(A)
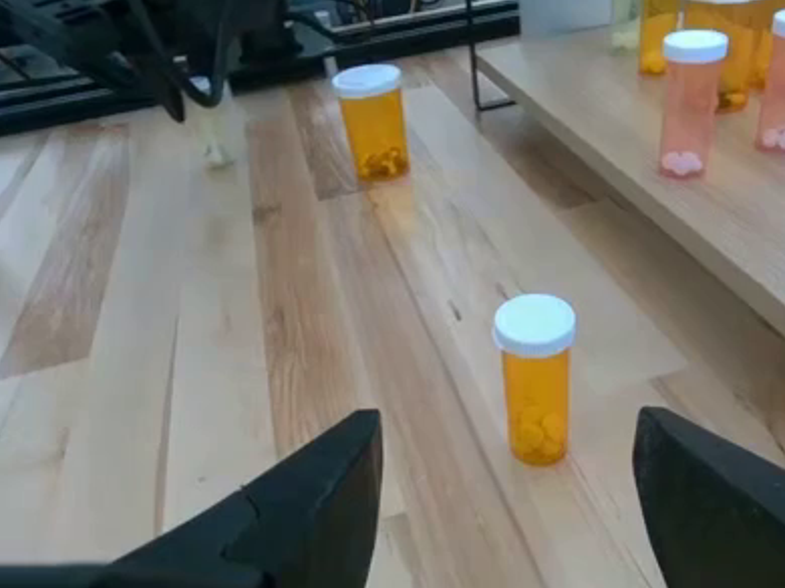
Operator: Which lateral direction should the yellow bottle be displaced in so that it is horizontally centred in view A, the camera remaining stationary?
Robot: Left.
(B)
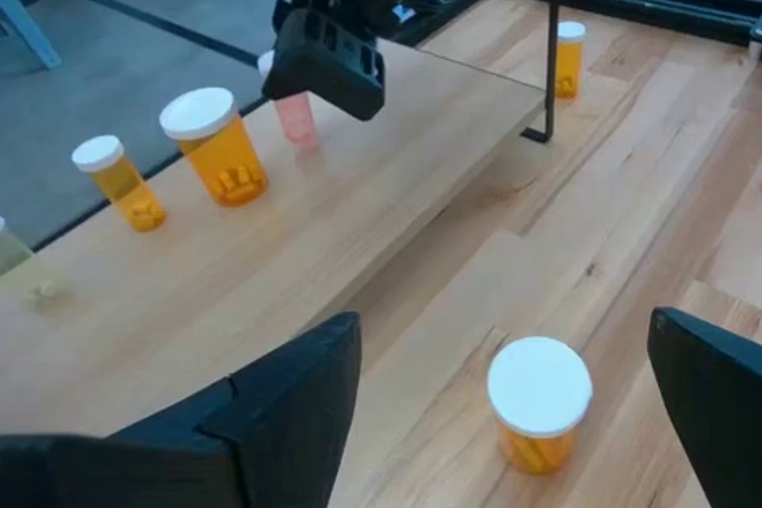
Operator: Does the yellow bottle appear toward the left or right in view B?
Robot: Left.
